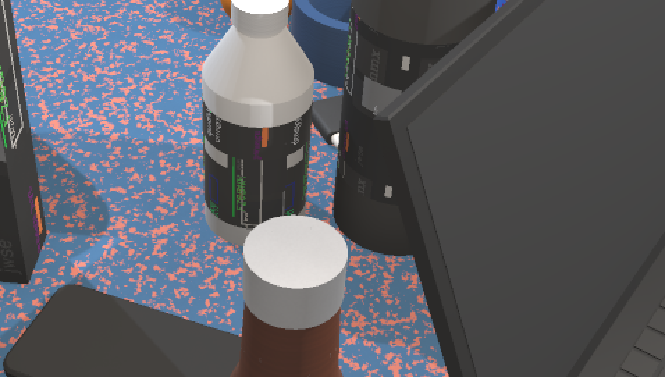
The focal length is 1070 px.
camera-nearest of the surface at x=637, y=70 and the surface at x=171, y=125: surface at x=637, y=70
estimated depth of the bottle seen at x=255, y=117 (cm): 57.1
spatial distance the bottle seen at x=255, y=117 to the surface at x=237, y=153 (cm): 2.8
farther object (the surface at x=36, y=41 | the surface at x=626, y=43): surface at x=36, y=41
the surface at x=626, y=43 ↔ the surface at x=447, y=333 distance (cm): 21.4
